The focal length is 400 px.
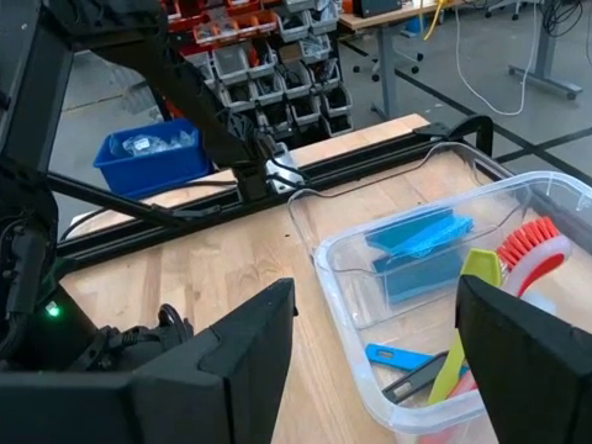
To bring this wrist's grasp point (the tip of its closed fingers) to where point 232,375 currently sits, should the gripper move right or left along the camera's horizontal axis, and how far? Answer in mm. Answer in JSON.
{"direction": "left", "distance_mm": 30}

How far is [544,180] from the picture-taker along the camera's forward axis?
14.31 inches

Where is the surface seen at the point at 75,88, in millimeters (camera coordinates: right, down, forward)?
(-2658, -1626, 5086)

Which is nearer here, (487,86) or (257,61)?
(257,61)

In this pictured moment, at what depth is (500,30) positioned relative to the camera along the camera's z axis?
3.970 meters

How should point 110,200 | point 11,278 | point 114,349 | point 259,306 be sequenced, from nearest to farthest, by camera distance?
point 259,306 < point 11,278 < point 114,349 < point 110,200

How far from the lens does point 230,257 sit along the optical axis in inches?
24.35

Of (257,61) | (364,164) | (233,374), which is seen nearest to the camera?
(233,374)

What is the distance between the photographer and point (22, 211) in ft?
0.873

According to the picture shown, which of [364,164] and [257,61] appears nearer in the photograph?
[364,164]

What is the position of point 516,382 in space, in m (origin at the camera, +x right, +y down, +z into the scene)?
(0.042, 0.031, 0.072)

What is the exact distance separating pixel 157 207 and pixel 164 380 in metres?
0.660

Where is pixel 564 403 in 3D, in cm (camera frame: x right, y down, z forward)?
(4.3, 2.9, 5.9)

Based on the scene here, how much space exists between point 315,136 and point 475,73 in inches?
68.75

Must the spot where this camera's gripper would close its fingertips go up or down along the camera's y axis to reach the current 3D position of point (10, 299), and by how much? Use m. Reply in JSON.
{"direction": "down", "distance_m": 0.026}

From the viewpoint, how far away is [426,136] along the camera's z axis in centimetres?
73.7

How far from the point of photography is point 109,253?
676 millimetres

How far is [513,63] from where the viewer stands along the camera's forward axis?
10.487ft

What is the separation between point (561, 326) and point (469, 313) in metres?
0.024

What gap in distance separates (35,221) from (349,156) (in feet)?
1.827

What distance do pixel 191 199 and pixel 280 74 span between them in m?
1.629

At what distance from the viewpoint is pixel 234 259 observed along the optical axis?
2.004ft

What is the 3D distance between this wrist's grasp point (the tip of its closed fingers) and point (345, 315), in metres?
0.196

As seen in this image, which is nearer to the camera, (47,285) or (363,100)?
(47,285)

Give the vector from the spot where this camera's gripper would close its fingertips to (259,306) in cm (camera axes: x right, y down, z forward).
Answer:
(-2.9, -0.1, -2.1)

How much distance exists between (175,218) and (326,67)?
1.802m

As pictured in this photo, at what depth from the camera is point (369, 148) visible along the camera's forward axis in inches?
29.62
